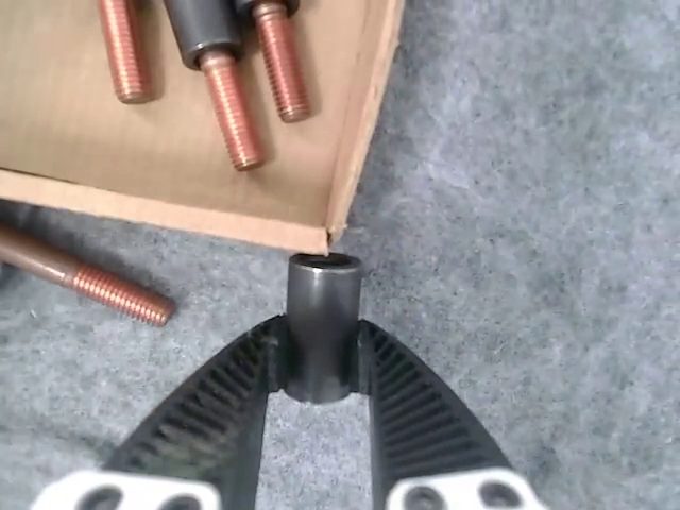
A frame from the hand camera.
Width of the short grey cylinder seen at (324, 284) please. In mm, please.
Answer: About 17 mm.
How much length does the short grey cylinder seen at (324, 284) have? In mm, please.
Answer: About 36 mm.
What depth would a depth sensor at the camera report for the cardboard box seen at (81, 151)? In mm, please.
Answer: About 150 mm.
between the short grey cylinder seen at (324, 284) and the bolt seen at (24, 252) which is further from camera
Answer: The bolt.
